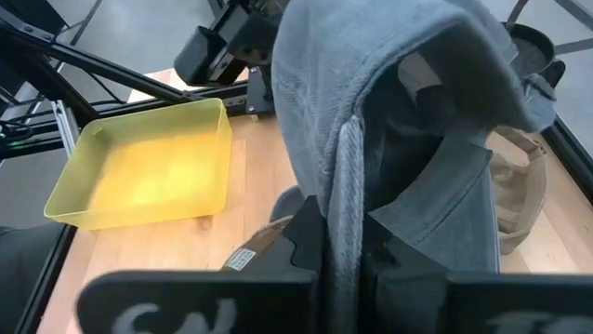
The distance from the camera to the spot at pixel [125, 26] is 2.612 metres.
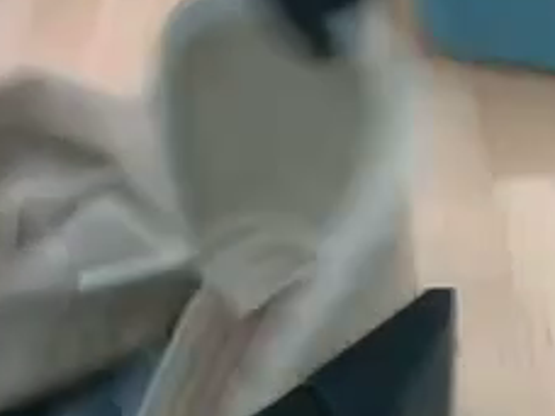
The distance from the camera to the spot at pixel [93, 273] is 0.345 metres.
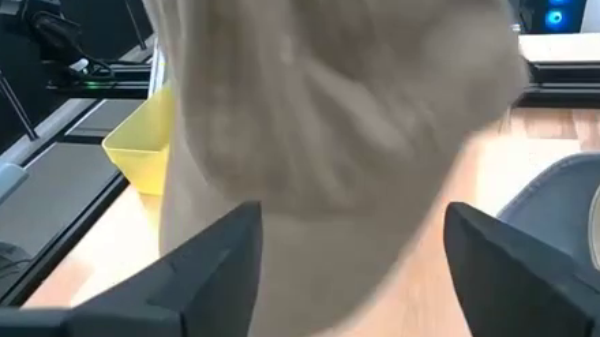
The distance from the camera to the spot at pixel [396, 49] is 0.160 metres.
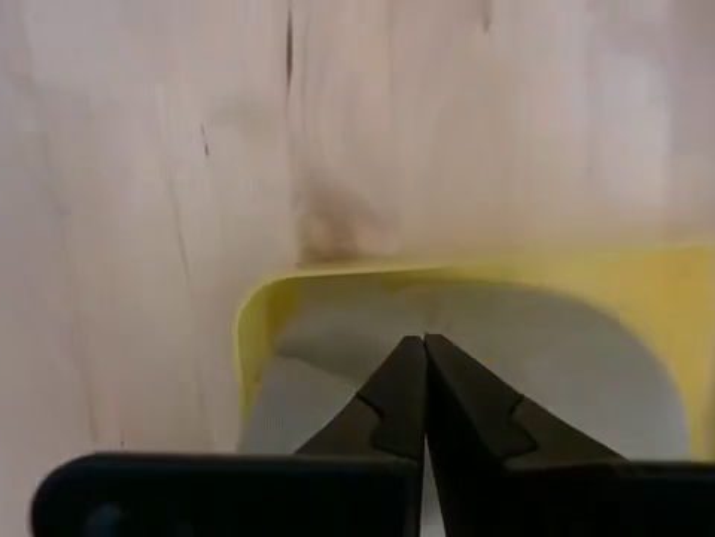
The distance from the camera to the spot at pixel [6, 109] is 0.181 metres.
